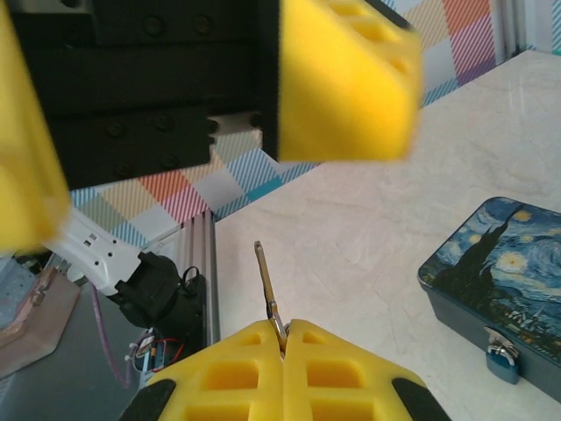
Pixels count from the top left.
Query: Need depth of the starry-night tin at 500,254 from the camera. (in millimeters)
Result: 308 millimeters
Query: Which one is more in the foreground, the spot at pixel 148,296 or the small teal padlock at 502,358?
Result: The small teal padlock at 502,358
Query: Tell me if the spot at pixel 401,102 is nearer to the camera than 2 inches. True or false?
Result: False
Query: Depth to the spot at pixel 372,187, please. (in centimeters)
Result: 57.8 centimeters
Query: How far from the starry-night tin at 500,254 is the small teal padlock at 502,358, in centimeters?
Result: 8.8 centimeters
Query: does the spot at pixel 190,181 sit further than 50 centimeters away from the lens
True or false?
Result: True
